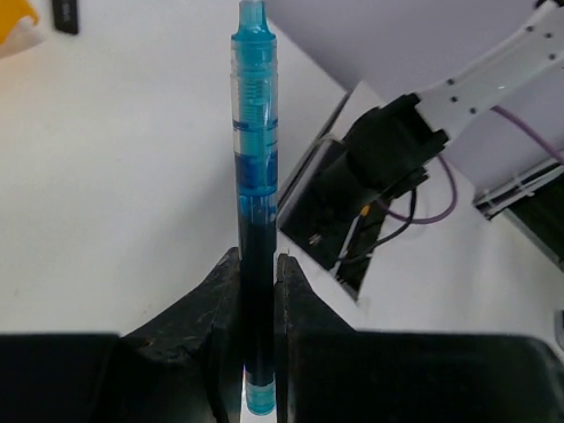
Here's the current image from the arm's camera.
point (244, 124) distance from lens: 9.5 centimetres
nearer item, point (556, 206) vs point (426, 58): Point (426, 58)
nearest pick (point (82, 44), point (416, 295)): Point (82, 44)
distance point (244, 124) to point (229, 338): 4.7 centimetres
